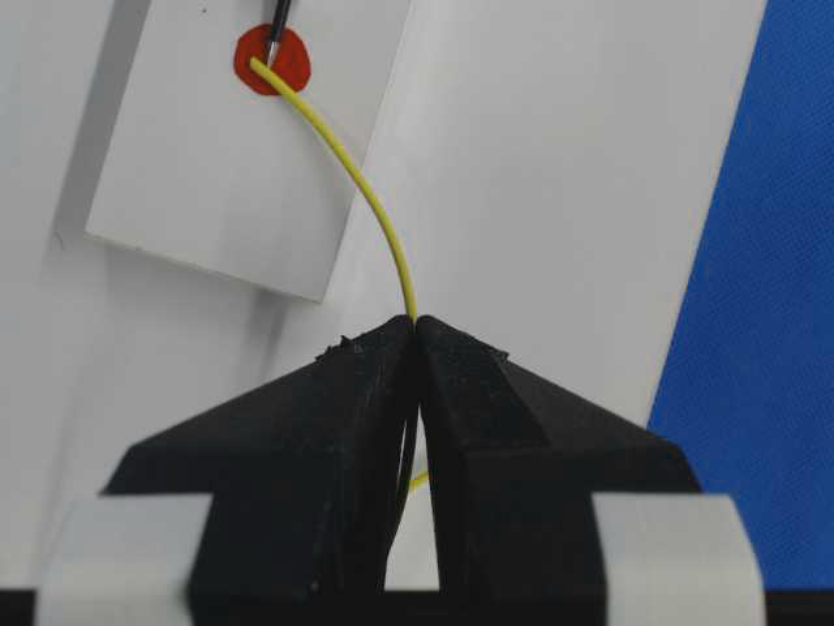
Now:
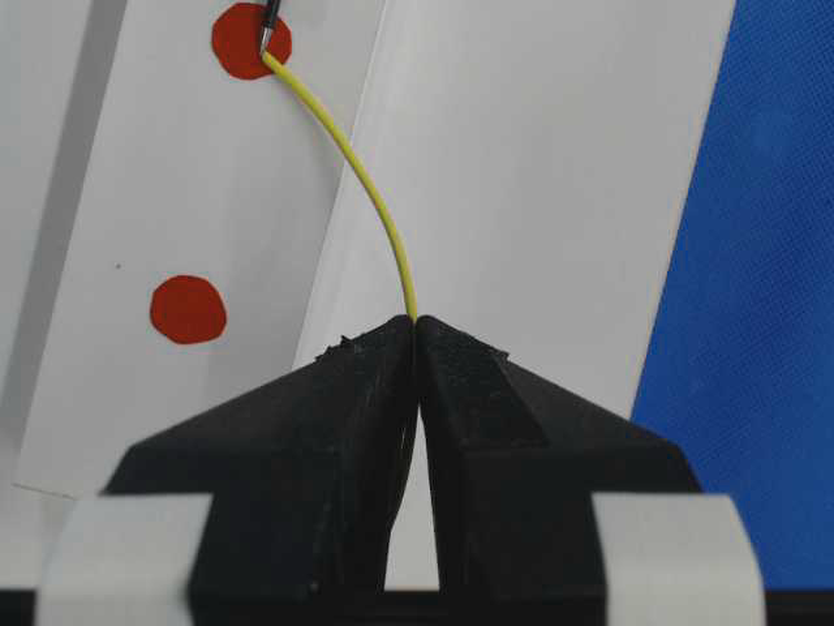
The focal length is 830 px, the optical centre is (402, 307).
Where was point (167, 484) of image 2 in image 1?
on the gripper
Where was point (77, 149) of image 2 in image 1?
out of view
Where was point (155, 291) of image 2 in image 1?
[240, 40]
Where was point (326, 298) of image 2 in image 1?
[403, 81]
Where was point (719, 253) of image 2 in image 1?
[794, 71]
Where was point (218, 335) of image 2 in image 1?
[301, 89]
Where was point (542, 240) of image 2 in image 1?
[622, 37]
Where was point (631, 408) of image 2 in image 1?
[705, 215]
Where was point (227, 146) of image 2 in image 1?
out of view
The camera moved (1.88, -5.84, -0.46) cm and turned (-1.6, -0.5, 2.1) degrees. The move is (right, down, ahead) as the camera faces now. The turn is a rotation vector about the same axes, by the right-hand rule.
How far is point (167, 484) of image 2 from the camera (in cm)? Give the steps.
Match in image 1: it moves with the camera, so can't triangulate
Depth by eye ≈ 7.1 cm
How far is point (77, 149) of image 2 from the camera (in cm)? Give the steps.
Match in image 1: out of view, so can't triangulate
Depth by eye ≈ 19.8 cm
